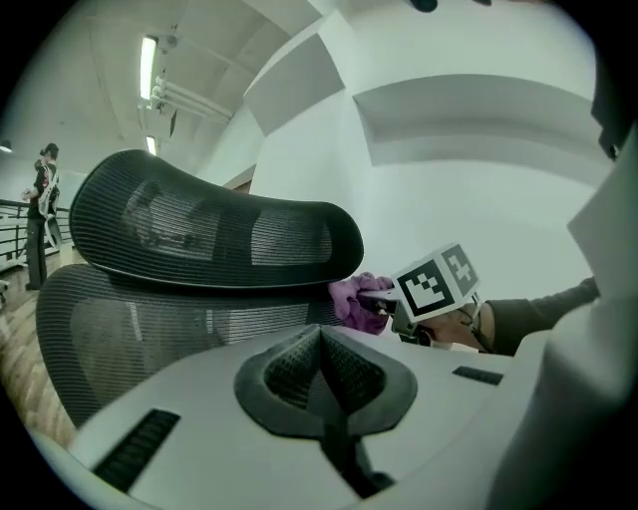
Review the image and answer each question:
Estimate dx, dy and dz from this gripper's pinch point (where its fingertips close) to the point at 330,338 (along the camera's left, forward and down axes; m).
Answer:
(0.000, -0.020, 0.004)

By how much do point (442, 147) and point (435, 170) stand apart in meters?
0.083

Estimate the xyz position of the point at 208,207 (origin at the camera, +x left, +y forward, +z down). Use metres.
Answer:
(0.131, 0.152, -0.052)

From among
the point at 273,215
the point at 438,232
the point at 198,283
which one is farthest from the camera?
the point at 438,232

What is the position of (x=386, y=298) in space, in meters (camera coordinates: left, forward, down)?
(-0.102, 0.209, 0.072)

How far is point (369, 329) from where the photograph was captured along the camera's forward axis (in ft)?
0.817

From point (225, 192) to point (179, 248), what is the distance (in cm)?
9.7

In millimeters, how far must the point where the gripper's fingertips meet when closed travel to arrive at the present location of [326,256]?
133

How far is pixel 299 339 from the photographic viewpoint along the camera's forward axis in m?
0.083

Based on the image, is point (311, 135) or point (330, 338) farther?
point (311, 135)

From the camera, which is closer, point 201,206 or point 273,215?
point 201,206

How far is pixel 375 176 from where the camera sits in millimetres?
426

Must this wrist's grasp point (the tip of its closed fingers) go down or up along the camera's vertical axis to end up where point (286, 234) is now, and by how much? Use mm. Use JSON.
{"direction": "up", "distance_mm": 78}

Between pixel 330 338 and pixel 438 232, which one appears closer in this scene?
pixel 330 338

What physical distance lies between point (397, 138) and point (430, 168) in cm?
15.5

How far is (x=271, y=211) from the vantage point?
0.213 meters

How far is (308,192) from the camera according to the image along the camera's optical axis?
1.123ft

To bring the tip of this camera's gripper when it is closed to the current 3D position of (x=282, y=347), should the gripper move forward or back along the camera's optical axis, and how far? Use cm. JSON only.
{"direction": "back", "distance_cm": 3.9}

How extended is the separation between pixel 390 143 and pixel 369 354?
1.832 ft

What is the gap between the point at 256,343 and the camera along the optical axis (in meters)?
0.074

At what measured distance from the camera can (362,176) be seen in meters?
0.386

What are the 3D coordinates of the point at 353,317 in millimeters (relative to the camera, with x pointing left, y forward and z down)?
(-60, 243, 115)

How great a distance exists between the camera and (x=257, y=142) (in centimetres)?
74.5

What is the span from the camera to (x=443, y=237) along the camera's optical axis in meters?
0.302

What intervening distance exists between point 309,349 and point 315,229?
178 millimetres

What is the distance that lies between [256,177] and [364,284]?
0.553 m

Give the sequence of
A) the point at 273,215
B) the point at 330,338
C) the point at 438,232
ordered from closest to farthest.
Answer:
1. the point at 330,338
2. the point at 273,215
3. the point at 438,232
